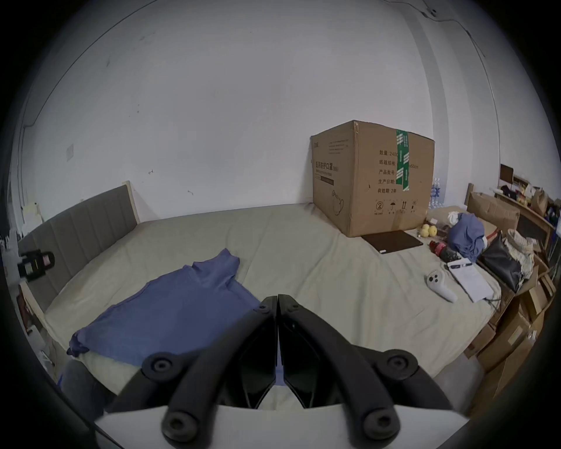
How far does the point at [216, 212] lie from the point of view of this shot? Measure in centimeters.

Approximately 116.5 centimeters.

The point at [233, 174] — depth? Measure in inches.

Approximately 44.2 inches.

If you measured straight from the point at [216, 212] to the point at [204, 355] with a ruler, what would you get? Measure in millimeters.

Approximately 1209 millimeters.

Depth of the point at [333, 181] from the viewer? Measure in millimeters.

Approximately 817 millimeters.

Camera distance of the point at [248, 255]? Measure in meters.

Approximately 0.612 meters.

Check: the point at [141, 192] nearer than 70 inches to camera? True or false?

True.

